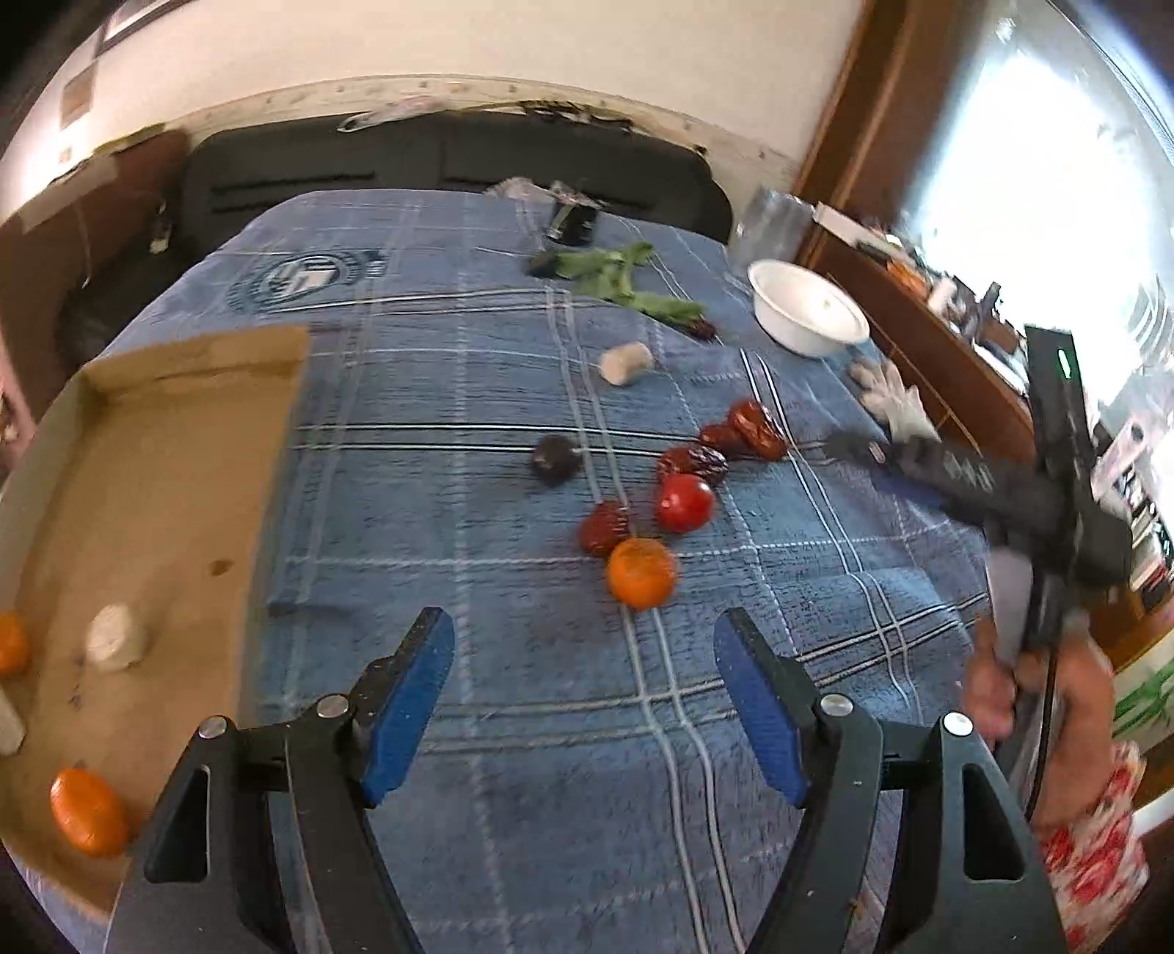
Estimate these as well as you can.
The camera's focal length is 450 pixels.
Horizontal position check: is the orange near 642,568 right or left of the white bowl near 821,316 in the image? left
Is the orange near 642,568 less wide than 2.2 inches? yes
left or right: which way does the white bowl near 821,316 go to reach the blue cloth near 585,800? left
